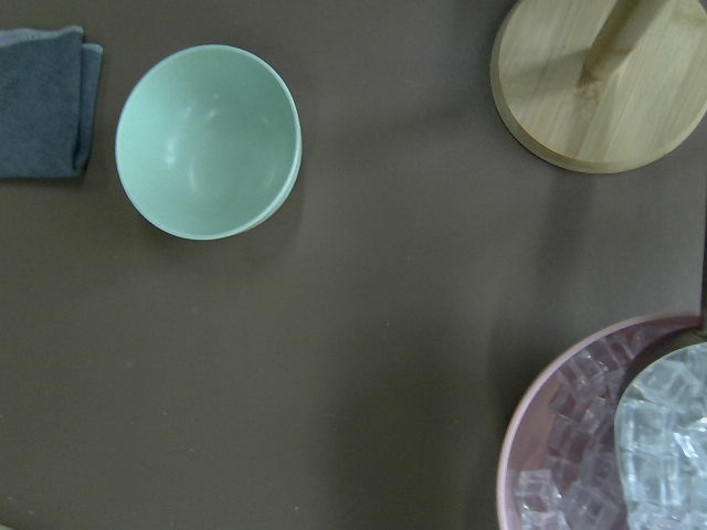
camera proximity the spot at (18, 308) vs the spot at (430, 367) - the spot at (430, 367)
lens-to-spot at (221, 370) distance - 0.395 m
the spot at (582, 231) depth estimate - 0.359 m
